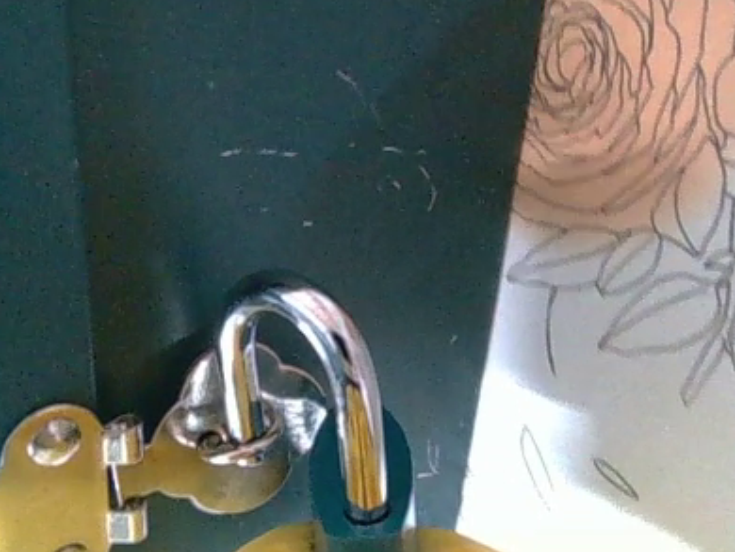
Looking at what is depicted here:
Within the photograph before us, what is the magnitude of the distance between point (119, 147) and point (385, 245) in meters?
0.04

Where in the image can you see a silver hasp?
[110, 487]

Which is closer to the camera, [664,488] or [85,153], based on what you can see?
[85,153]

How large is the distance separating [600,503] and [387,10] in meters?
0.07

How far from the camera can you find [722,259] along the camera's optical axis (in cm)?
8.0

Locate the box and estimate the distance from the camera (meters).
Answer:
(223, 63), 0.074 meters

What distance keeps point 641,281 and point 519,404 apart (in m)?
0.03

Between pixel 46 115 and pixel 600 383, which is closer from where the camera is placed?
pixel 46 115

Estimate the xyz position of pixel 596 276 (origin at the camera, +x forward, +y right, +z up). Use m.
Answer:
(0.094, 0.029, 0.000)

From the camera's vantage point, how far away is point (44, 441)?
7.2 centimetres

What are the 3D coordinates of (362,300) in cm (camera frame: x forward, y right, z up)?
(9.5, -0.1, -0.3)

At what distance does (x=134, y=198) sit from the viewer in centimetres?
7.3

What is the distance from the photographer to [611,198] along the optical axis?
0.295ft

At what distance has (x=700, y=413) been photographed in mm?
85

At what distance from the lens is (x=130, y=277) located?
7.5 cm

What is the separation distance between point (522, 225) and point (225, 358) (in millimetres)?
46

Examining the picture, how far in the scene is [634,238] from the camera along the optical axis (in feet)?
0.29

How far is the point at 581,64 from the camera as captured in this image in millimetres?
90
